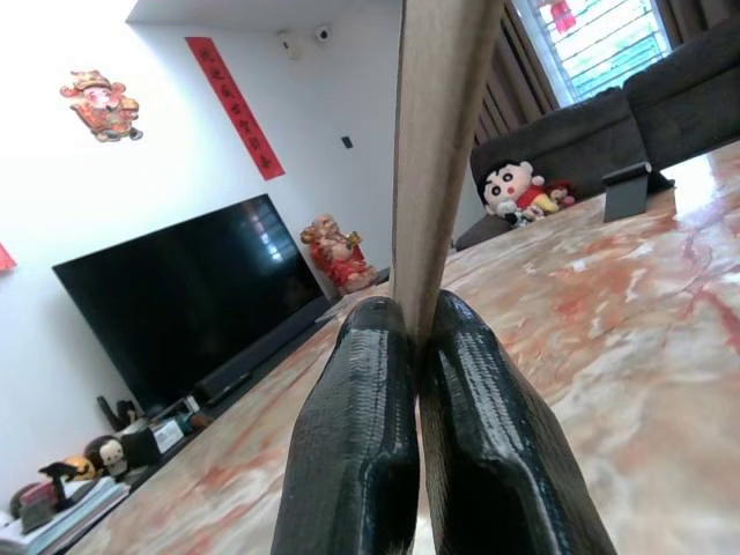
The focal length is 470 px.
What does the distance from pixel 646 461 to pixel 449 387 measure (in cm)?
24.8

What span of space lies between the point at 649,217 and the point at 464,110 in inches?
26.55

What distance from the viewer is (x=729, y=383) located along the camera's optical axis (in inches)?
11.00

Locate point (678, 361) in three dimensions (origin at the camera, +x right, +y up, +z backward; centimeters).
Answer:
(21.5, -6.0, -32.2)

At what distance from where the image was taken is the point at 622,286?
475 mm

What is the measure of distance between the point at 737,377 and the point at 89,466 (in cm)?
153.5

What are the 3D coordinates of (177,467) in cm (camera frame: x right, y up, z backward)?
(-27.6, -27.3, -65.7)

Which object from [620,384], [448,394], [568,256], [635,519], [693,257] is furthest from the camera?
[568,256]

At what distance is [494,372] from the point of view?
0.068 metres

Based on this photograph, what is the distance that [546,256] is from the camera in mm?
693

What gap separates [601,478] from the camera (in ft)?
0.849

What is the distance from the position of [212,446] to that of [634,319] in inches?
22.24

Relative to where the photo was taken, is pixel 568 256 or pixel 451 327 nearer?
pixel 451 327

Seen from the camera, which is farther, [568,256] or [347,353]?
[568,256]

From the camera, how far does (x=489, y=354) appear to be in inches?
2.79

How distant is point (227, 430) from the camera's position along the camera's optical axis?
2.280 ft

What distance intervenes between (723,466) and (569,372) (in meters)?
0.151

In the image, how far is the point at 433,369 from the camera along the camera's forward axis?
0.075m

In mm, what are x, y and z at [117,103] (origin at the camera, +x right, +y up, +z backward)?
(-988, 671, -1799)

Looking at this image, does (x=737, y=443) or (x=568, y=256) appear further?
(x=568, y=256)

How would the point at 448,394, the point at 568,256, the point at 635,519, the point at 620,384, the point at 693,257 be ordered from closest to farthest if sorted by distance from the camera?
the point at 448,394 < the point at 635,519 < the point at 620,384 < the point at 693,257 < the point at 568,256

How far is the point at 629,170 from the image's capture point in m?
0.693

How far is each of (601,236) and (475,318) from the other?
64.9cm
